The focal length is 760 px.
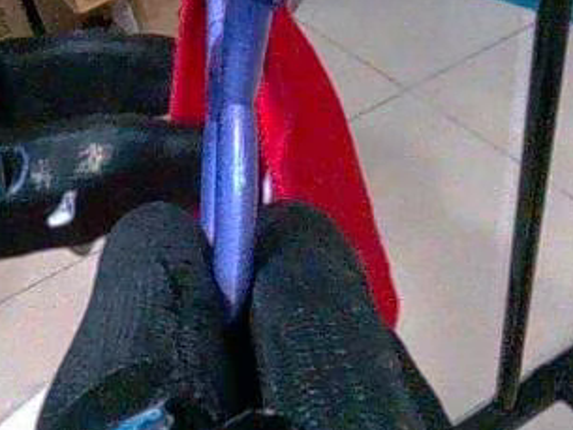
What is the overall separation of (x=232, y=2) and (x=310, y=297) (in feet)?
0.098

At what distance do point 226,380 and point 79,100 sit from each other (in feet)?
0.412

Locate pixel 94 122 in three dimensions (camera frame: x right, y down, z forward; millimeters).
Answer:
(-36, -17, 139)

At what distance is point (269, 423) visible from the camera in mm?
62

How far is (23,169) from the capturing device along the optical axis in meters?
0.133

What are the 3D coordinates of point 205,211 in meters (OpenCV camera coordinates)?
(-0.009, 0.000, 0.082)

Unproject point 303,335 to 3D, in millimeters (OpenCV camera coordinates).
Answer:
(1, 11, 69)

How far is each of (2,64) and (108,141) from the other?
45mm

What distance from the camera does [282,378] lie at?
0.219 feet

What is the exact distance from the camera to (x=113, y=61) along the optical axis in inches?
6.84

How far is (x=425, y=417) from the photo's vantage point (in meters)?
0.074

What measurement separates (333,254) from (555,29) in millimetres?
597

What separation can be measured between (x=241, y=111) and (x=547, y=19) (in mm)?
593

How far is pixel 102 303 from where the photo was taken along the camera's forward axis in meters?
0.070

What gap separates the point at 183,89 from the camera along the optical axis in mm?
145

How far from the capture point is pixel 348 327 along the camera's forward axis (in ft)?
0.232

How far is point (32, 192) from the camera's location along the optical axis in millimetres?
133
